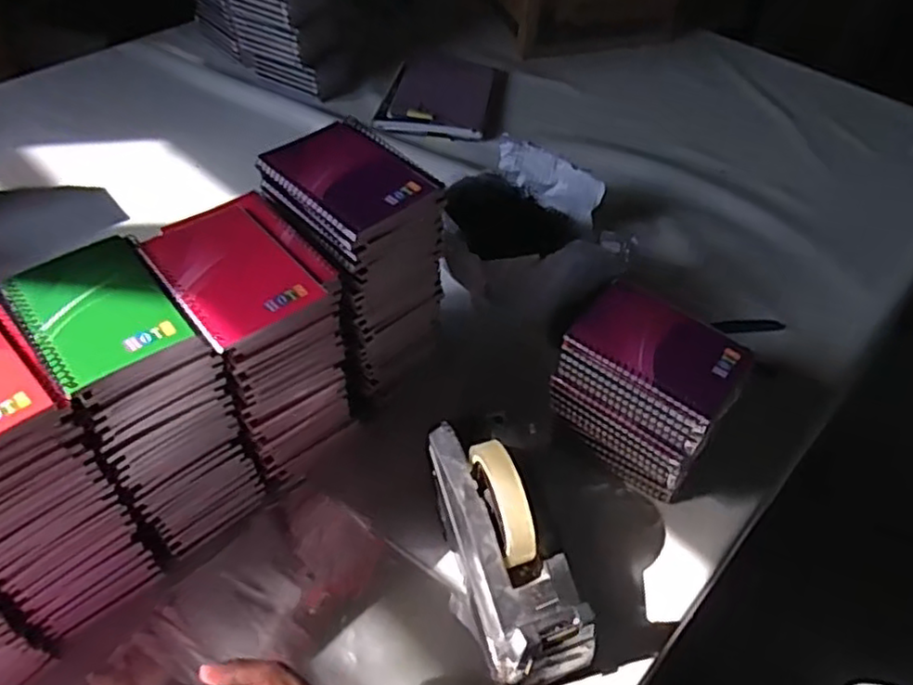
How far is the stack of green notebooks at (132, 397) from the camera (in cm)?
54.0
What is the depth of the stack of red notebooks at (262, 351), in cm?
56.9
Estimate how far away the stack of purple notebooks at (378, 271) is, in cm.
61.1
